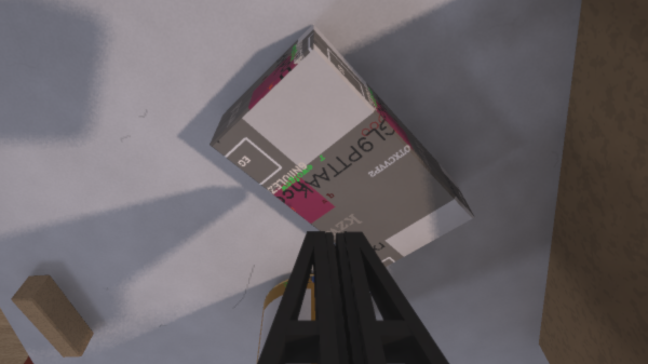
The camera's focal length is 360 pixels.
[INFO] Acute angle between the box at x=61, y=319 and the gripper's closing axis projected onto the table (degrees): 84
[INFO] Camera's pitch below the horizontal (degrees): 53
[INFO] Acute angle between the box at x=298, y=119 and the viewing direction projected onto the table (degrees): 40
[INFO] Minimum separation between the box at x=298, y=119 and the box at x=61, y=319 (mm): 129
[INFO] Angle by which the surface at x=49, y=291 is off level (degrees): 90
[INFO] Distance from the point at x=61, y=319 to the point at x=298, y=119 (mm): 170
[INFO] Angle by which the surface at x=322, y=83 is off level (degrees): 0
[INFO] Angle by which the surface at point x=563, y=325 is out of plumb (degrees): 0
